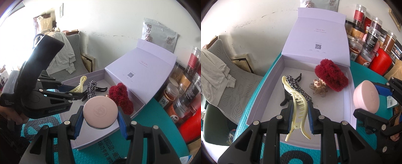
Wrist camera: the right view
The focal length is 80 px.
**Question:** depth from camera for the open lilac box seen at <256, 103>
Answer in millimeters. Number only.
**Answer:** 153

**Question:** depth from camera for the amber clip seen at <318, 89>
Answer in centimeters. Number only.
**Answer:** 19.9

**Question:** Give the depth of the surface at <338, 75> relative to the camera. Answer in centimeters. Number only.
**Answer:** 16.3

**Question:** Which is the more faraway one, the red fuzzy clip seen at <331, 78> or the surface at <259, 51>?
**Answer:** surface at <259, 51>

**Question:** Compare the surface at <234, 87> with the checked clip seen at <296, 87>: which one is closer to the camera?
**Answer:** checked clip seen at <296, 87>

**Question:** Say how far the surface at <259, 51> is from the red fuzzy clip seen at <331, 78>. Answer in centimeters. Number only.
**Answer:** 59.2

